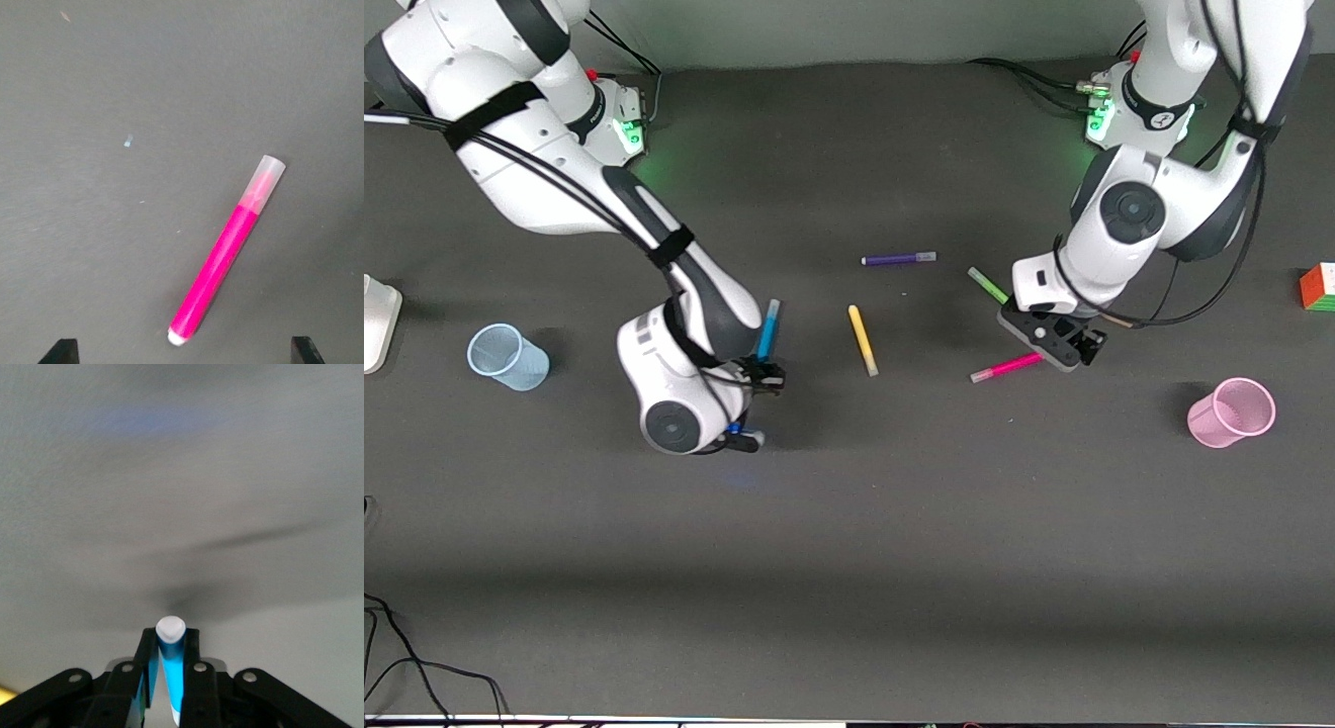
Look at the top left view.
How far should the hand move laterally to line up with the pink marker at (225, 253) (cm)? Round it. 2 cm right.
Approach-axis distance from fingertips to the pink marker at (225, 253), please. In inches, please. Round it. 3 in.
